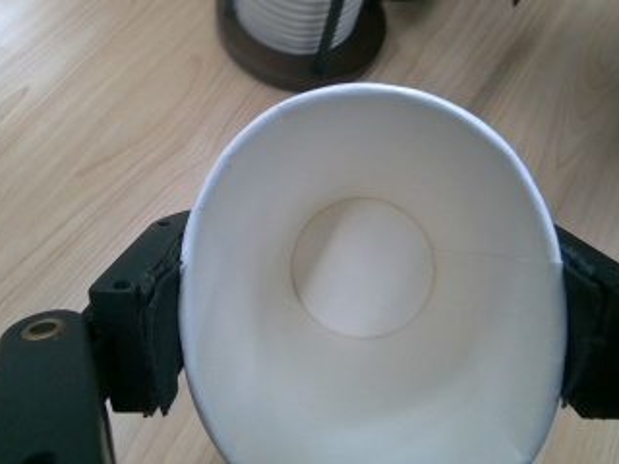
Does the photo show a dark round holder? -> yep
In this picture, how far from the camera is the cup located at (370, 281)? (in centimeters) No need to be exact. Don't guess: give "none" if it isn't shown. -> 14 cm
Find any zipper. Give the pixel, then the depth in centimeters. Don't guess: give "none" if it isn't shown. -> none
